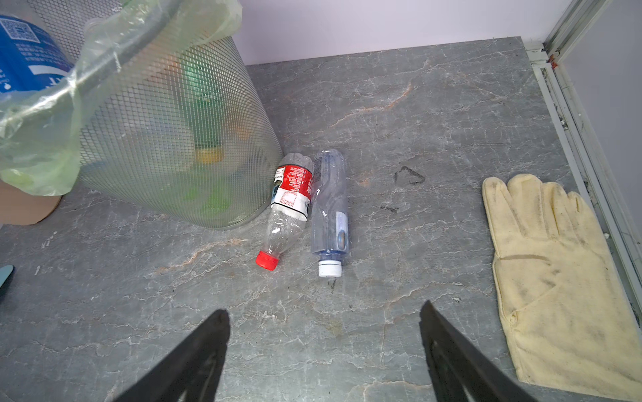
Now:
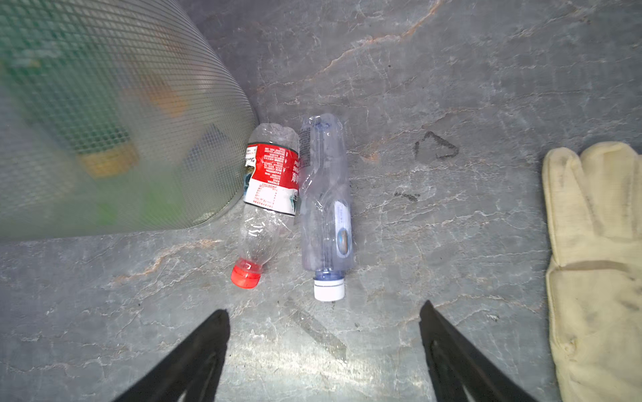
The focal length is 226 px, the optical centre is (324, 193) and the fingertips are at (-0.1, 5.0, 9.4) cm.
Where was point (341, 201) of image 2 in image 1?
[341, 211]
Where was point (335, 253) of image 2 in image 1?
[335, 247]
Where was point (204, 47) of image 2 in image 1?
[260, 104]
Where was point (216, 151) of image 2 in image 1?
[258, 168]
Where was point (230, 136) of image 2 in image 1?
[268, 159]
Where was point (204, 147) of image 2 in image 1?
[252, 163]
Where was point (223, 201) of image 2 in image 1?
[254, 207]
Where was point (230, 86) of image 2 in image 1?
[270, 130]
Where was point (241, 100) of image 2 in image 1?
[276, 139]
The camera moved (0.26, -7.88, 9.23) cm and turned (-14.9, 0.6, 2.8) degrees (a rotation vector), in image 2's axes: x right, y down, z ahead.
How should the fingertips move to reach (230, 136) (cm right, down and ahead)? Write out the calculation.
In image 1: (268, 159)
Lens distortion: small
With the camera's turn undone = (268, 159) rotated by (14.9, -0.6, -2.8) degrees = (258, 98)
Shift in y = 98 − 136 = -38 px
Pixels from centre = 98 − 193 = -95 px
Depth = (focal length × move down − pixels from centre × move ahead) / shift = (226 × (-7.88) − (-95) × 9.23) / (-38) = (-1780.88 − (-876.85)) / (-38) = -904.03 / (-38) = 23.8 cm
Right of the camera ≈ -9.9 cm
Down from the camera ≈ -5.6 cm
From the fingertips = (right, down, depth) − fingertips = (-9.9, -5.6, 23.8) − (-0.1, 5.0, 9.4) = (-9.8, -10.6, 14.4) cm
Would the fingertips close on that exact spot? no
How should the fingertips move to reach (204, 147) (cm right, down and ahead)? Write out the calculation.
In image 1: (252, 163)
Lens distortion: small
With the camera's turn undone = (252, 163) rotated by (14.9, -0.6, -2.8) degrees = (241, 103)
Shift in y = 103 − 147 = -44 px
Pixels from centre = 103 − 193 = -90 px
Depth = (focal length × move down − pixels from centre × move ahead) / shift = (226 × (-7.88) − (-90) × 9.23) / (-44) = (-1780.88 − (-830.7)) / (-44) = -950.18 / (-44) = 21.6 cm
Right of the camera ≈ -11.6 cm
Down from the camera ≈ -4.1 cm
From the fingertips = (right, down, depth) − fingertips = (-11.6, -4.1, 21.6) − (-0.1, 5.0, 9.4) = (-11.5, -9.1, 12.2) cm
Would the fingertips close on that exact spot? no
